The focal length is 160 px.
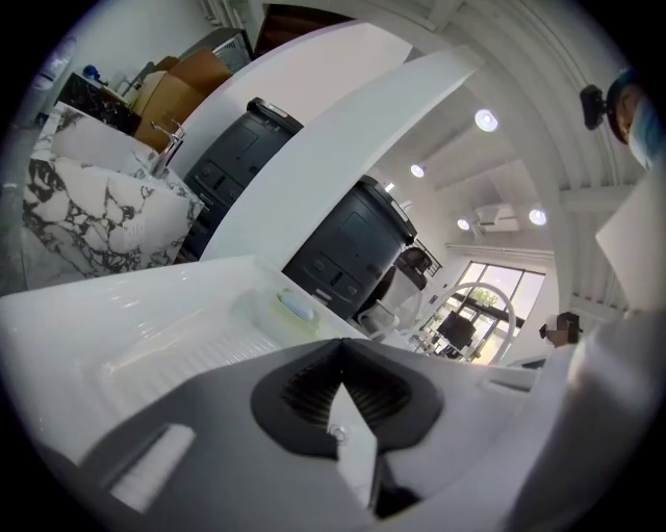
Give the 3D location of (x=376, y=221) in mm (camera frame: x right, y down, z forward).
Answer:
(198, -209, 738)

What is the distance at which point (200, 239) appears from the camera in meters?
0.68

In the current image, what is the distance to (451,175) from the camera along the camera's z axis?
4.09m

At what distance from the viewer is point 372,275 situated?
0.81 meters

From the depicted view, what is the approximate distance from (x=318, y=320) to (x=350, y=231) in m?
0.47

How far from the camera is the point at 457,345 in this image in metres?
1.88

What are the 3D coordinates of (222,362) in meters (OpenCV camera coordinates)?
(-0.146, 0.126, 0.157)

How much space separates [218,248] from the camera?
15.53 inches

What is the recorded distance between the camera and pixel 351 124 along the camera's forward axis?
373 millimetres

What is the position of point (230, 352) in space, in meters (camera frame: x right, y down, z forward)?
(-0.149, 0.125, 0.181)

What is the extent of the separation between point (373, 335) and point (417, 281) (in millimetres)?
658

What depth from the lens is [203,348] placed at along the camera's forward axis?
0.15 meters

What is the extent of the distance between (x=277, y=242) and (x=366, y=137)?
0.40m

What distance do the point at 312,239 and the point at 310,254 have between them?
6.6 cm

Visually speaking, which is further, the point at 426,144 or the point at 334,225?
the point at 426,144

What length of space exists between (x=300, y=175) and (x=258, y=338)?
1.323 ft

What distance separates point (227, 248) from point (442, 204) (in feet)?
22.22

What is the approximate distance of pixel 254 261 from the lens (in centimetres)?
37.2

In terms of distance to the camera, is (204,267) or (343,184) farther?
(343,184)

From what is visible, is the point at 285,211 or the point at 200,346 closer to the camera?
the point at 200,346

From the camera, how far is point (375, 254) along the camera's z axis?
2.564 feet

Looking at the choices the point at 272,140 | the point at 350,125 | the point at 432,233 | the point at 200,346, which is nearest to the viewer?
the point at 200,346

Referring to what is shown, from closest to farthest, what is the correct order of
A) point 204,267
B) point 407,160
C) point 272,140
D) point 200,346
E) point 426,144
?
1. point 200,346
2. point 204,267
3. point 272,140
4. point 426,144
5. point 407,160
